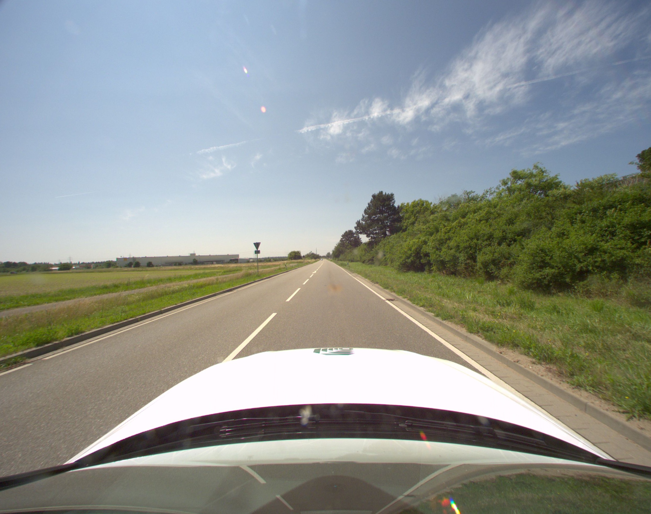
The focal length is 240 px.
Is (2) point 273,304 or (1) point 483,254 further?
(1) point 483,254

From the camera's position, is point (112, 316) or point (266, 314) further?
point (112, 316)

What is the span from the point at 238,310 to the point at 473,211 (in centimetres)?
1754

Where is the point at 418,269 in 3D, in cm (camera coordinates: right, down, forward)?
(719, 112, 1973)

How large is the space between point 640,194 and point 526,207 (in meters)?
3.49

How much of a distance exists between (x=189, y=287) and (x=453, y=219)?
18.2 meters

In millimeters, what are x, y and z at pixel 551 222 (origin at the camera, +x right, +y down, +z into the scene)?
(9219, -1366, 10159)

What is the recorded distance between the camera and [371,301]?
8.51m

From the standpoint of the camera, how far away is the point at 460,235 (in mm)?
13833

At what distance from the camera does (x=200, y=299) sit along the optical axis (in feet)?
35.3

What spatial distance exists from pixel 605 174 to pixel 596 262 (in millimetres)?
12451

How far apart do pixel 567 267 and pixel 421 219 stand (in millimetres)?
19045

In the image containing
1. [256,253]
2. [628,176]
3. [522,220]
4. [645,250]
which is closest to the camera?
[645,250]

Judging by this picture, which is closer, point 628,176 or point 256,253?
point 628,176

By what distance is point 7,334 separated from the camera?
6092 millimetres

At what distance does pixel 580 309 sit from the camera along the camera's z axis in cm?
615

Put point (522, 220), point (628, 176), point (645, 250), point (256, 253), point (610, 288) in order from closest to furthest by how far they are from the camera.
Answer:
point (610, 288) → point (645, 250) → point (628, 176) → point (522, 220) → point (256, 253)

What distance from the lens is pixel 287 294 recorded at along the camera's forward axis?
10815mm

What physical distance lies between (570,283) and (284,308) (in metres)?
9.14

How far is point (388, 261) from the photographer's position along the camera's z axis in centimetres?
3022

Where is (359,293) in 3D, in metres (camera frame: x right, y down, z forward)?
(1.28, 1.62, 10.69)

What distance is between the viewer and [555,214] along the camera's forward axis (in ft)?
34.0

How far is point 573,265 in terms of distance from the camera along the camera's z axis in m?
7.57
